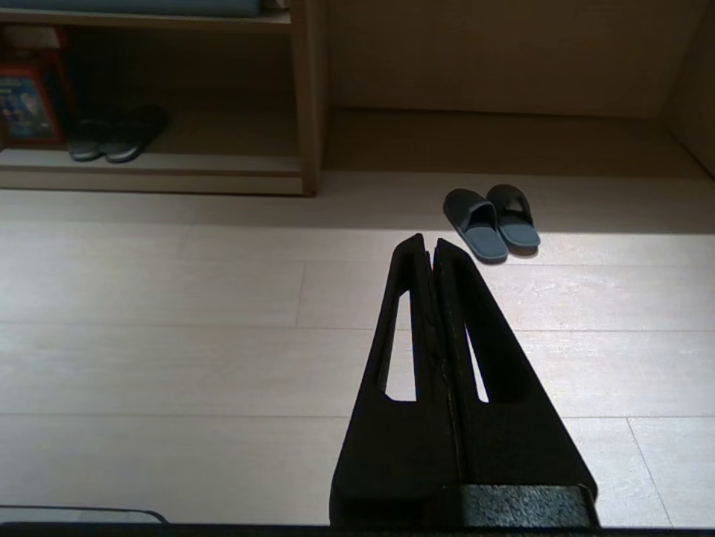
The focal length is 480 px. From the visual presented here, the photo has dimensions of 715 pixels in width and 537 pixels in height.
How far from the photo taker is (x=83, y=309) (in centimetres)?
100.0

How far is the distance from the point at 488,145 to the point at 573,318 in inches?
28.09

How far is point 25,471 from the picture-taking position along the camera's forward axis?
2.483ft

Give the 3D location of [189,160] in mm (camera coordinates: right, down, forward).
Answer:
(-432, -279, 1271)

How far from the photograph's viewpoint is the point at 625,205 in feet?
4.116

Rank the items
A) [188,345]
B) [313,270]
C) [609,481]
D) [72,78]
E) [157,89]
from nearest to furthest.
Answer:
[609,481], [188,345], [313,270], [72,78], [157,89]

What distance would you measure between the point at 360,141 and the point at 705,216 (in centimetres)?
100.5

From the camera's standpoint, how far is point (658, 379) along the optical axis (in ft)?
2.814

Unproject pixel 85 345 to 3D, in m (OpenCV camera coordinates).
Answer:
(-0.510, 0.145, 0.934)

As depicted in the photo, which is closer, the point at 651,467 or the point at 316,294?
the point at 651,467

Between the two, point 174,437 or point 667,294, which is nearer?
point 174,437

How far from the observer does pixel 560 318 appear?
971 mm

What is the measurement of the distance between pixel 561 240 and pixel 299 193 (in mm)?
681

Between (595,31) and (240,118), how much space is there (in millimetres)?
1137

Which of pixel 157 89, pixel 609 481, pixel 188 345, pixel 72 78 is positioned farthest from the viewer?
pixel 157 89

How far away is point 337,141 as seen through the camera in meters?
1.495

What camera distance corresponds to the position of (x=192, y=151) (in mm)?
1308

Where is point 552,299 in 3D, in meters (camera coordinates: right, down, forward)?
(0.423, 0.067, 1.011)

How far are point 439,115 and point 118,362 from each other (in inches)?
48.50

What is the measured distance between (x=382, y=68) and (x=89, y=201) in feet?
3.139

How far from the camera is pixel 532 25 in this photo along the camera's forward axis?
1452 millimetres

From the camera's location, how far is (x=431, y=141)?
1.499 metres
